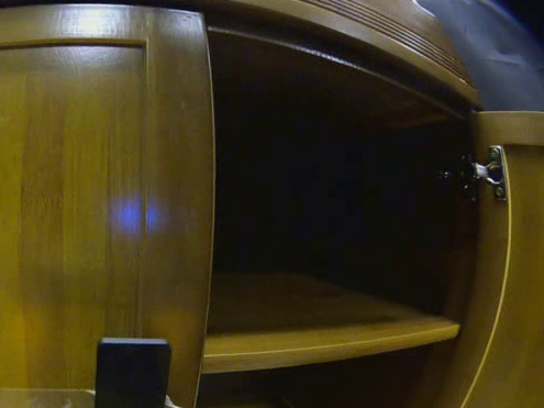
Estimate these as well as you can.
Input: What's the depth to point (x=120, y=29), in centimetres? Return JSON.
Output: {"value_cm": 14.7}
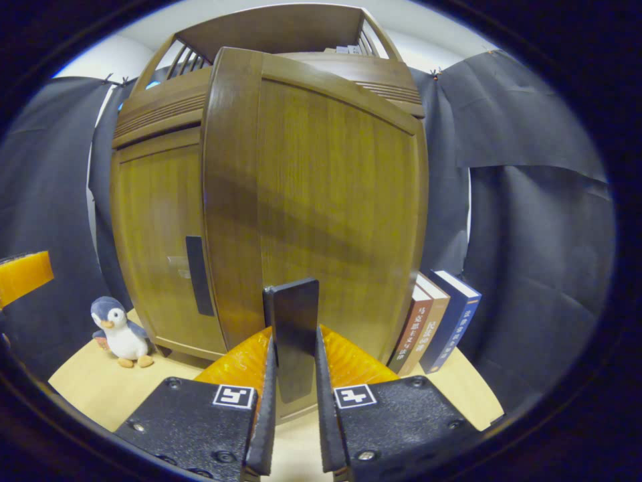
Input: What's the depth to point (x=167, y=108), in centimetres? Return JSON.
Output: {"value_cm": 21.8}
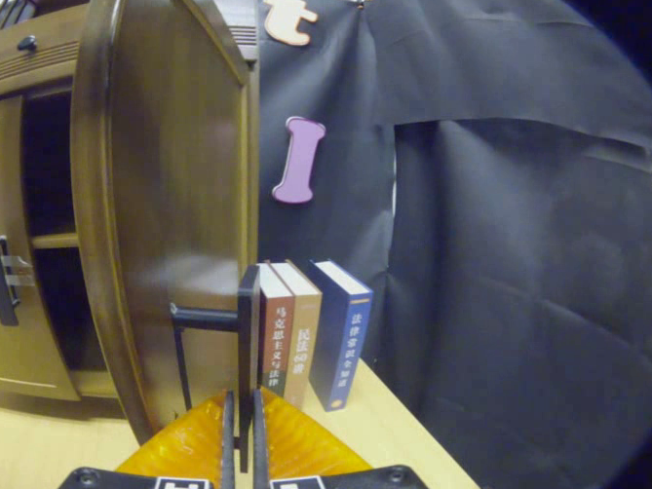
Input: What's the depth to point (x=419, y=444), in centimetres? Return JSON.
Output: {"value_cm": 43.7}
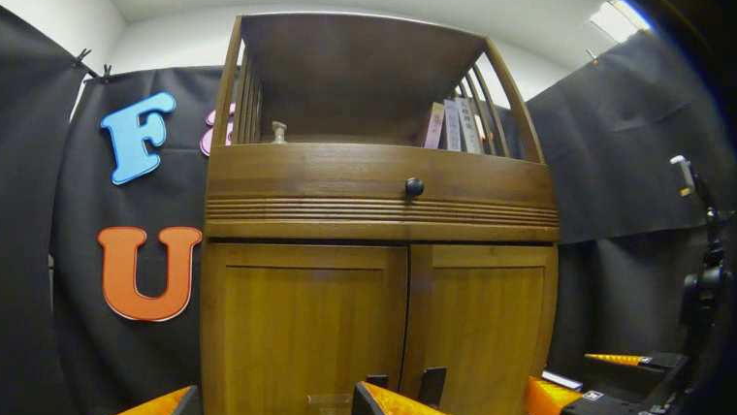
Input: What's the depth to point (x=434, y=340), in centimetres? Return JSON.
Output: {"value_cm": 37.1}
